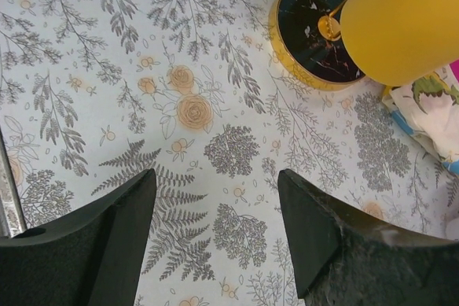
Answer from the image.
lateral correction for the dinosaur-print cloth at column 428, row 108: right
the dinosaur-print cloth at column 428, row 108 offset from fingertips along pointing direction (meters): 0.18
